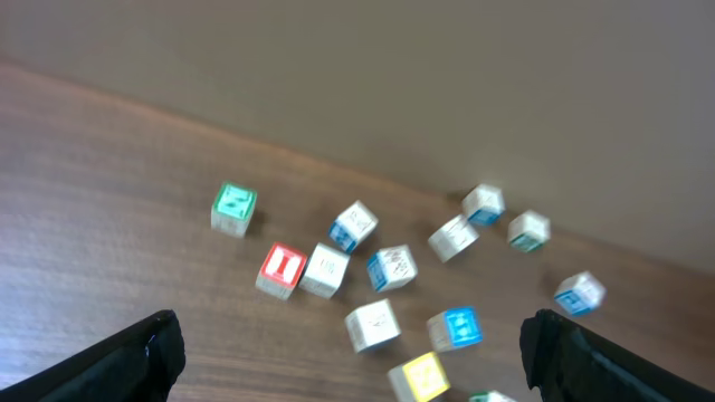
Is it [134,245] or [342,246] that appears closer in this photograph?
[134,245]

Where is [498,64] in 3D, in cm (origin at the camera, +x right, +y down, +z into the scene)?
(11.5, -11.2, 29.4)

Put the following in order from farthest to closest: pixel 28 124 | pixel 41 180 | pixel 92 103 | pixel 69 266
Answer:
pixel 92 103
pixel 28 124
pixel 41 180
pixel 69 266

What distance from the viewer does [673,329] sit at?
44.5cm

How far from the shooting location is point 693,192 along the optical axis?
0.395 metres

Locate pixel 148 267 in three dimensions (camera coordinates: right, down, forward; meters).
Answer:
(-0.166, 0.052, 0.284)

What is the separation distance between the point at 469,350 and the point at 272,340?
7.20 inches

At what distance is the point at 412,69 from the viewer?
30.6 cm

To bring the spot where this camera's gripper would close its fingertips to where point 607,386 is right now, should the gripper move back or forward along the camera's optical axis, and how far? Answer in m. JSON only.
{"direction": "back", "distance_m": 0.027}

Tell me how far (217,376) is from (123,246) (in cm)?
12.7

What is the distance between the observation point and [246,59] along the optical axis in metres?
0.312

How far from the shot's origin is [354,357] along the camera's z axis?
0.985ft

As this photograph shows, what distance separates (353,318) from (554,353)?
0.227m

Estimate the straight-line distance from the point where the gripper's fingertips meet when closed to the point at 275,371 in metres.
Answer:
0.213

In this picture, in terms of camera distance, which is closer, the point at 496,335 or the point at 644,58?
the point at 644,58

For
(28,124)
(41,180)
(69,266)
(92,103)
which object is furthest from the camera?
(92,103)

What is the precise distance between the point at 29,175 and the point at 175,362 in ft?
0.990

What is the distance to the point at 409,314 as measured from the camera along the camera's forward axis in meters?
0.338

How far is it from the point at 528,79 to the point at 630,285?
336mm

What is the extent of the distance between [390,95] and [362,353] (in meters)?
0.227

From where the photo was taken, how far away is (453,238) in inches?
14.35

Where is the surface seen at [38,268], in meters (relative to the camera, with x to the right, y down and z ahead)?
(-0.231, 0.048, 0.259)

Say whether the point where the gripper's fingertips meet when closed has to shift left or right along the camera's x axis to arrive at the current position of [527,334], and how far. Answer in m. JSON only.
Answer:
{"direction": "right", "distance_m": 0.046}

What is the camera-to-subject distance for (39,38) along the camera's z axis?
313 mm

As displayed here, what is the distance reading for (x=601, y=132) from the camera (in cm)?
34.0

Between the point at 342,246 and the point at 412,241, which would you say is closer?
the point at 342,246

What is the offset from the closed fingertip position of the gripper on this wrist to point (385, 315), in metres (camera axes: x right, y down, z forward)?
(0.024, 0.059, 0.201)
